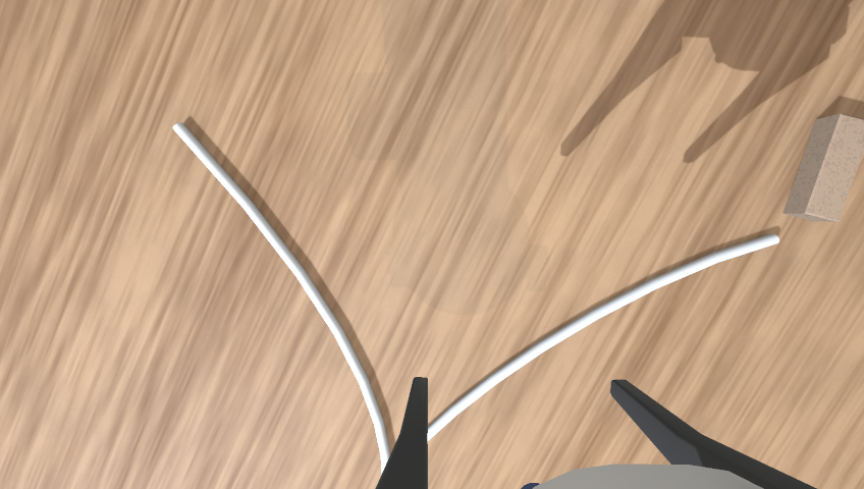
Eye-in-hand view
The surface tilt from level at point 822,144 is 90 degrees.
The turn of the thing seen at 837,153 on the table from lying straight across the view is 76 degrees.
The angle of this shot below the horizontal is 85 degrees.
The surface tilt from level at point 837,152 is 0 degrees.
